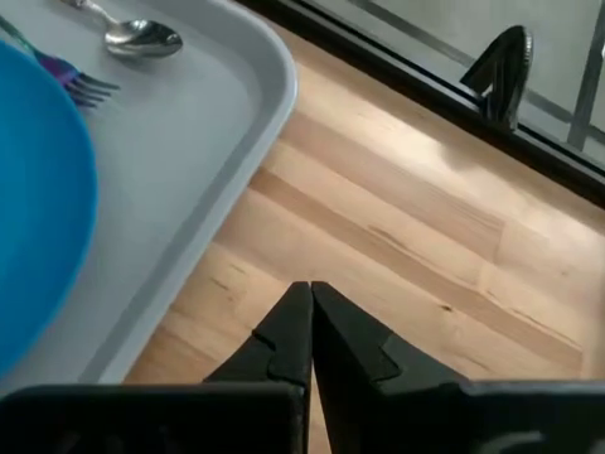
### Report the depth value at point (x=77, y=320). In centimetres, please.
Point (x=77, y=320) is at a depth of 20.7 centimetres.

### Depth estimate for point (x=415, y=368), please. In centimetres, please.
The distance from the camera to point (x=415, y=368) is 6.4 centimetres.

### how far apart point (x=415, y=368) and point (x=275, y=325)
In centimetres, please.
Measured in 3D, the distance from point (x=415, y=368) to point (x=275, y=325) is 2.6 centimetres.

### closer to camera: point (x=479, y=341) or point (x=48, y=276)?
The nearer to the camera, of point (x=479, y=341) and point (x=48, y=276), is point (x=48, y=276).

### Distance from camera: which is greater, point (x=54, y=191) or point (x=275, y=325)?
When point (x=54, y=191) and point (x=275, y=325) are compared by camera distance, the farther is point (x=54, y=191).

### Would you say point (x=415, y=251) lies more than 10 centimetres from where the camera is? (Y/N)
Y

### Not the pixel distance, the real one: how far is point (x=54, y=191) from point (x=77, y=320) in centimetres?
The straight-line distance between point (x=54, y=191) and point (x=77, y=320) is 7.4 centimetres.

